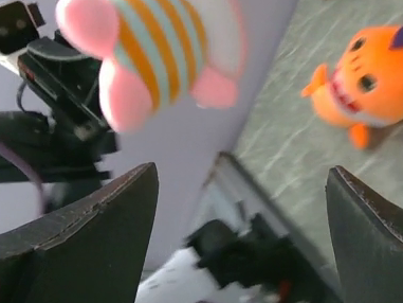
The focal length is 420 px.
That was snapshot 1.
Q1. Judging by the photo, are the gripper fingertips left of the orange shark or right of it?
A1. left

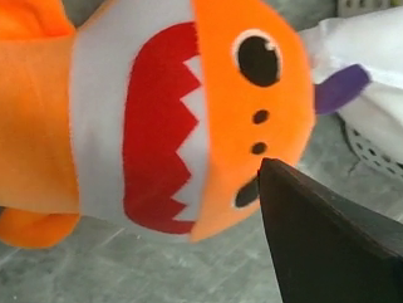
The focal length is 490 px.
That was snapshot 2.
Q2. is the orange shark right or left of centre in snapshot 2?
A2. left

